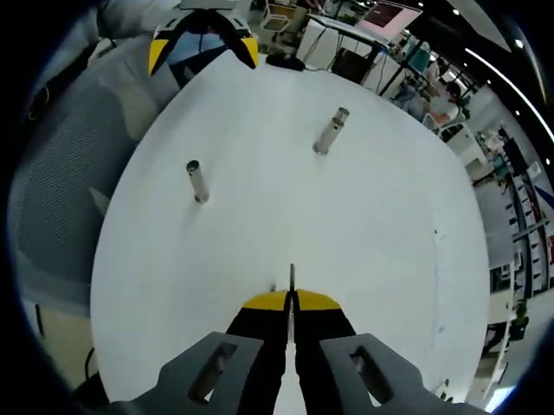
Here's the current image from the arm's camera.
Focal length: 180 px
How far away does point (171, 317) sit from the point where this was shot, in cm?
Point (171, 317) sits about 14.6 centimeters away.
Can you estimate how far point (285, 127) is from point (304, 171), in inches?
That's roughly 3.6 inches.
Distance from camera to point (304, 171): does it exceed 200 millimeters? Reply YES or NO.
YES
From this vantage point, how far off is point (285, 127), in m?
Its depth is about 0.288 meters.
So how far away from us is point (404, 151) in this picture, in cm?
Looks like 38.2 centimeters.
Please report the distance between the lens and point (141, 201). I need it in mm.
That's 181 millimeters.
